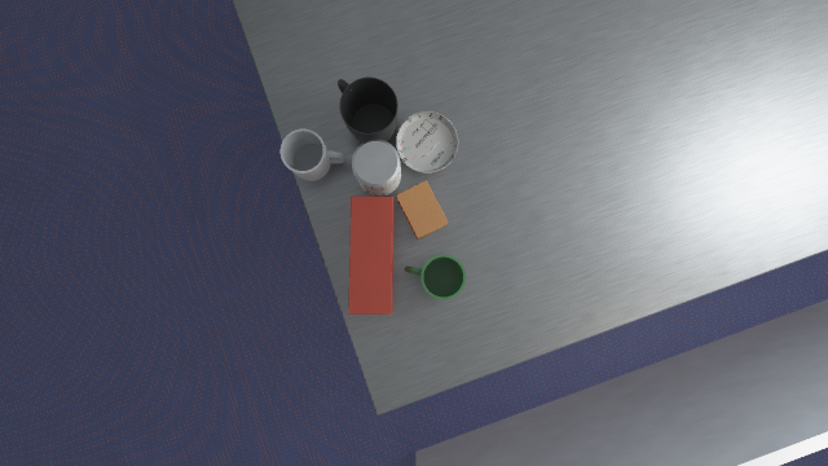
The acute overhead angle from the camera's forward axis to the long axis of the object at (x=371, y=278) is 1°.
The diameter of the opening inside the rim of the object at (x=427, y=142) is 10.1 centimetres.
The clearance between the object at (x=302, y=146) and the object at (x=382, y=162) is 1.7 centimetres.
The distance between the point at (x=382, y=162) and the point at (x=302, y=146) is 18.0 centimetres.
